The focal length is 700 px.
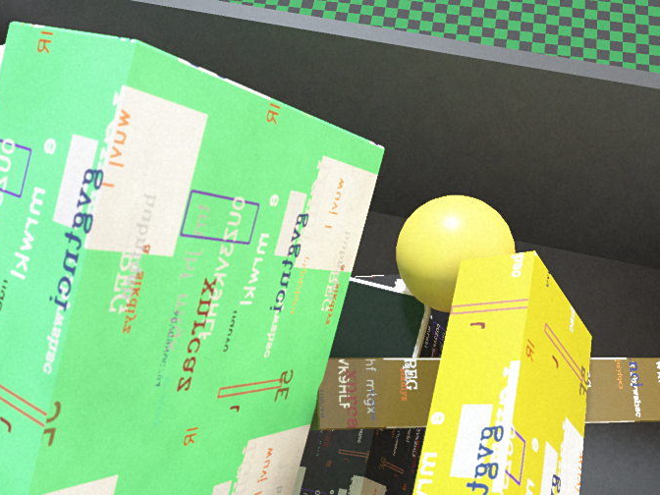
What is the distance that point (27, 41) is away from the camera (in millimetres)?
230

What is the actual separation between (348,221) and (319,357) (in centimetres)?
6.8

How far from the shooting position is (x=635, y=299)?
22.58 inches

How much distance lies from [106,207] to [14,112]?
5.4cm

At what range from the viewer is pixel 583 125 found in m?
0.441

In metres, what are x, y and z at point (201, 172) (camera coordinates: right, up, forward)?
(-0.044, 0.026, 0.241)

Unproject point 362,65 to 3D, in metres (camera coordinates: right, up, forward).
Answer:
(0.021, 0.114, 0.439)

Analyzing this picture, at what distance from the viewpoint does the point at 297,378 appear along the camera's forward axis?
1.083ft

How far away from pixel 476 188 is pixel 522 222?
0.192ft

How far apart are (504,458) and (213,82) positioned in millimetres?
186

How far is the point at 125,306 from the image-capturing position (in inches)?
8.94

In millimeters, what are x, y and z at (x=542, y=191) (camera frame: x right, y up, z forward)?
(156, 41, 519)

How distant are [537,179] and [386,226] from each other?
5.72 inches

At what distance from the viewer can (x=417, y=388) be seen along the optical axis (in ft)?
1.189

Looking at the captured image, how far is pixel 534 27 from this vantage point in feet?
5.419

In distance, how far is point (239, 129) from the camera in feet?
0.823

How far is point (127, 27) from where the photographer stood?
18.19 inches
